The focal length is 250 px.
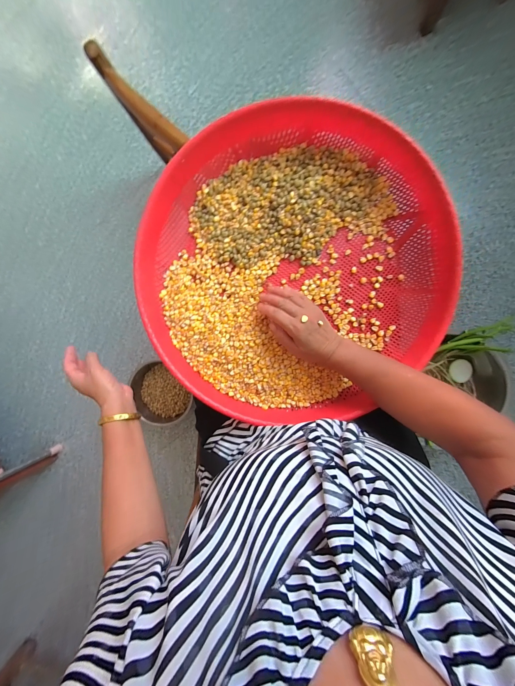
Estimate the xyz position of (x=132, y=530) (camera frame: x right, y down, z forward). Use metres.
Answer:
(-0.165, 0.248, 0.329)

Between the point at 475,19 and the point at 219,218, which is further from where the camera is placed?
the point at 475,19

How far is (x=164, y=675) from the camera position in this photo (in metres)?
0.144

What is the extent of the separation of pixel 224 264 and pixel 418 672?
0.451m

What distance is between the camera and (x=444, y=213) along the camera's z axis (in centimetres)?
34.3

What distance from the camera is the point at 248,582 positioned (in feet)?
0.569

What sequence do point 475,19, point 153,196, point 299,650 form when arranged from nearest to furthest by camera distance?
1. point 299,650
2. point 153,196
3. point 475,19

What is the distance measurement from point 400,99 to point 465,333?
0.736 m

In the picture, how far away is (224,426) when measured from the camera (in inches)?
17.14

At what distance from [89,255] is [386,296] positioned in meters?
0.971

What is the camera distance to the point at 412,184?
0.373m

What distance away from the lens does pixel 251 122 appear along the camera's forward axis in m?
0.372

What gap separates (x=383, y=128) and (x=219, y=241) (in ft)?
0.911

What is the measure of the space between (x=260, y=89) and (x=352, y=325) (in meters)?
0.891

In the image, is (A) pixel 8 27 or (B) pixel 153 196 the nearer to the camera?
(B) pixel 153 196

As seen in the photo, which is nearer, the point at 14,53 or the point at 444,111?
the point at 444,111

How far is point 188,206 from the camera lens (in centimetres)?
42.2

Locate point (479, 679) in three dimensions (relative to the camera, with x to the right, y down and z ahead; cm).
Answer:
(11.0, 16.8, 12.4)

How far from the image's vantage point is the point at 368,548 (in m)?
0.180

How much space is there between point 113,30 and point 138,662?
4.790 ft

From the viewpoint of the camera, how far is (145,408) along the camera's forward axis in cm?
86.2

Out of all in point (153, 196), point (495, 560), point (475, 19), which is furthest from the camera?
point (475, 19)

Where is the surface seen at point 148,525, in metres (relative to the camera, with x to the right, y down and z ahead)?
(-0.148, 0.248, 0.338)
